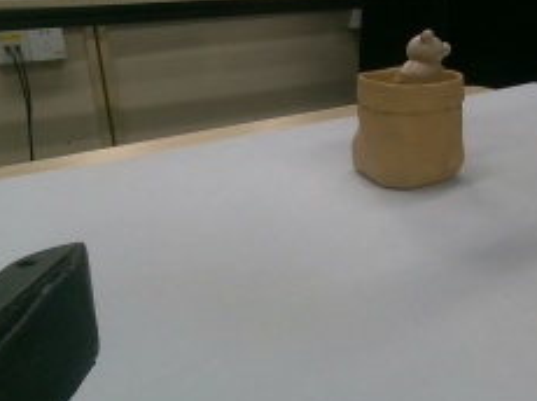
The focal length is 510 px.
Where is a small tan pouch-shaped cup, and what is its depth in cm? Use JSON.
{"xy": [412, 127], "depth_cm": 35.6}
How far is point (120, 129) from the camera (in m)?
1.534
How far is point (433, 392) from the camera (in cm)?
20.6
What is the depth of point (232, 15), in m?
1.477
